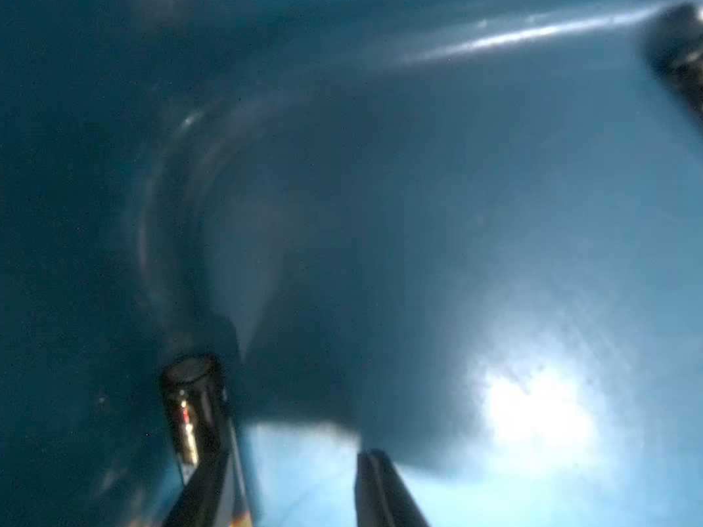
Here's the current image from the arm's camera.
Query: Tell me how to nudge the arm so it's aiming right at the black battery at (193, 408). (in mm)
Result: left: 23, then up: 16
